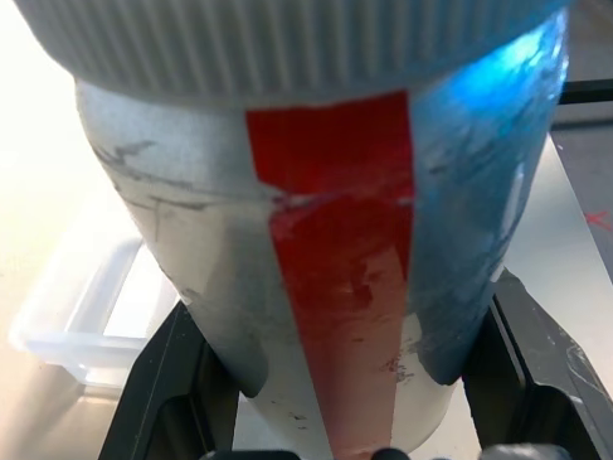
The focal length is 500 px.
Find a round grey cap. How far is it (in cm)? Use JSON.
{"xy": [239, 28], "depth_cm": 4.1}
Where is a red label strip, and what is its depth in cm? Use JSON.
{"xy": [337, 160], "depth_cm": 4.9}
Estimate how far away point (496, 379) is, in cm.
8.9
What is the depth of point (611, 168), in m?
1.11
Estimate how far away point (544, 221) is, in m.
0.27
